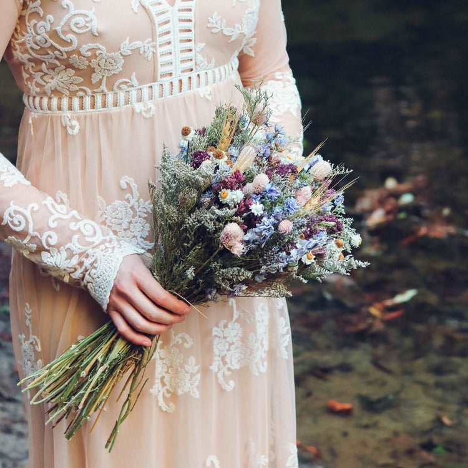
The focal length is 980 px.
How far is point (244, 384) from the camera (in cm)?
153.1
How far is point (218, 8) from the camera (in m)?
1.349
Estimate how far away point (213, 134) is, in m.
1.264
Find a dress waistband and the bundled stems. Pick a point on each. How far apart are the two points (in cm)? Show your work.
Dress waistband: at (131, 93), depth ≈ 133.3 cm
Bundled stems: at (90, 379), depth ≈ 128.6 cm
Offset across the image ≈ 38.7 cm
Depth offset = 133.3 − 128.6 = 4.7 cm
Distance = √(offset across the image² + depth offset²) = √(38.7² + 4.7²) = 39.0 cm
